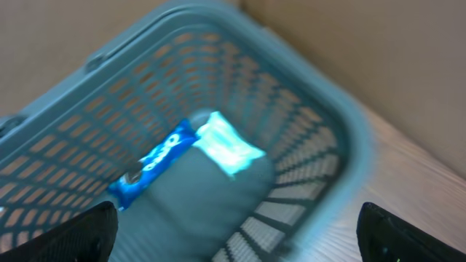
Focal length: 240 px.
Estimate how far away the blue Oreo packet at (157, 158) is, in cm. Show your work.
Physical size: about 18.6 cm
Endpoints: (117, 197), (190, 127)
Size in pixels = sqrt((190 - 117)^2 + (197 - 127)^2) = 101 px
Distance = focal length * physical size / size in pixels = 240 * 18.6 / 101 = 44.2 cm
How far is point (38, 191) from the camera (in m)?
0.322
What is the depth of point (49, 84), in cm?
38.2
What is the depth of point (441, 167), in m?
0.528
